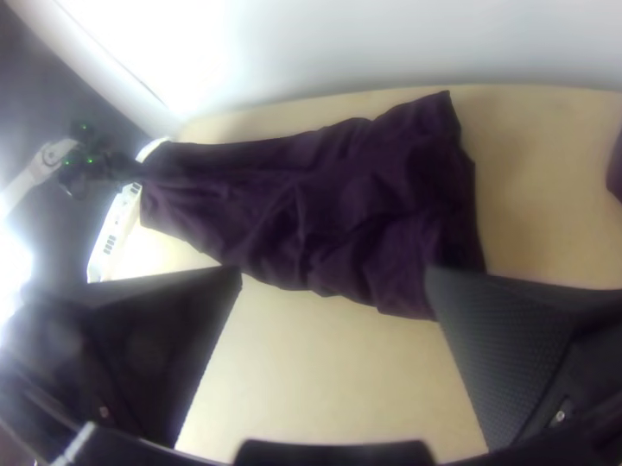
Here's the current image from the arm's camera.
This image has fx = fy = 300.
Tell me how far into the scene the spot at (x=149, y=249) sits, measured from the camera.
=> 0.612 m
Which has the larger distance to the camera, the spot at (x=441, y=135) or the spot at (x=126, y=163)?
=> The spot at (x=126, y=163)
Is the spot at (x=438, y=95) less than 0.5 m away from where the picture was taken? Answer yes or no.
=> Yes
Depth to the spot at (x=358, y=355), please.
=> 0.286 m
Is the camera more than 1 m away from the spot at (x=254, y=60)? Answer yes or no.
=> No
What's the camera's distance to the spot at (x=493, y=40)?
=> 0.323 m
